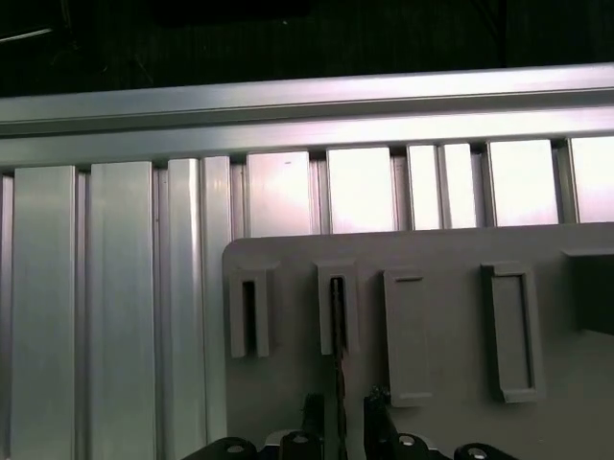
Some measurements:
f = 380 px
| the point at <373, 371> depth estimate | 17.3 cm |
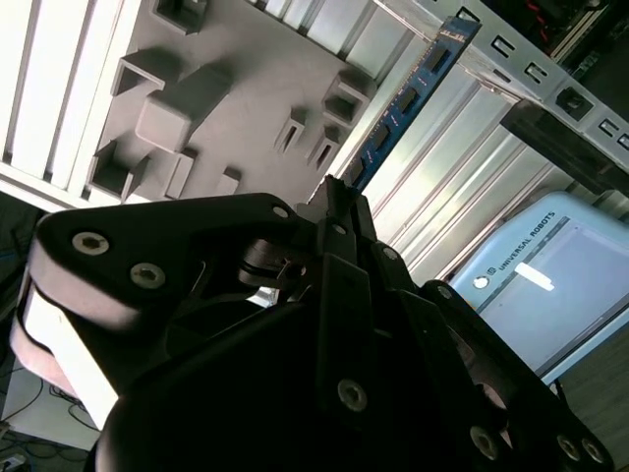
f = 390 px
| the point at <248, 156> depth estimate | 38.3 cm |
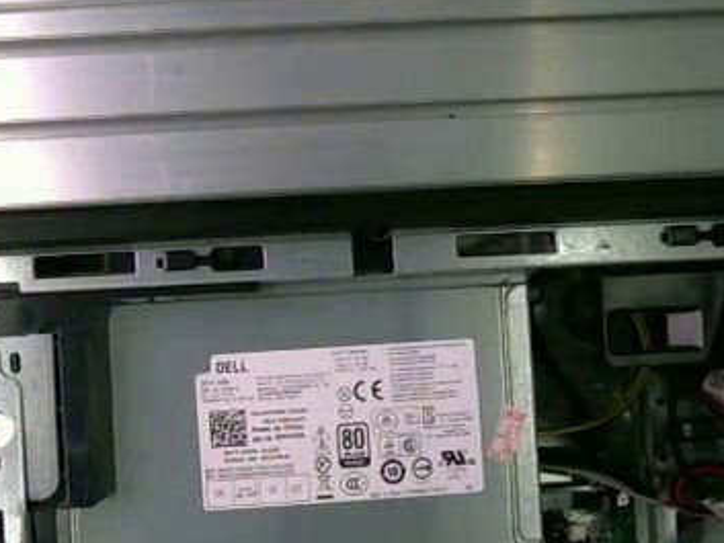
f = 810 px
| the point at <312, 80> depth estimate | 39.3 cm |
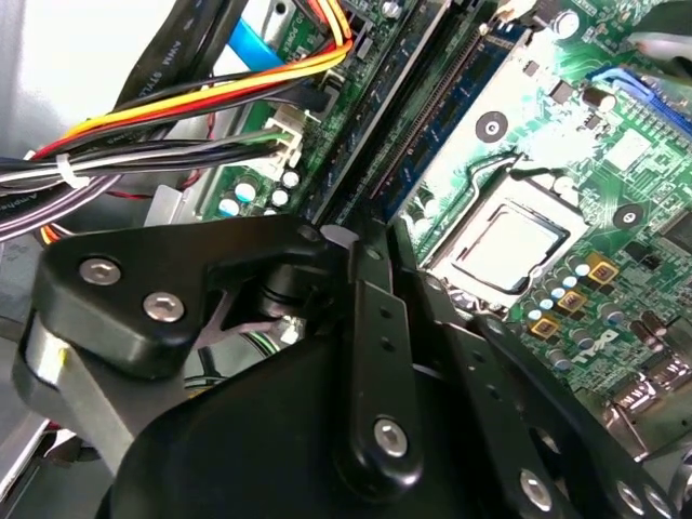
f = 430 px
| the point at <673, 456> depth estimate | 18.0 cm |
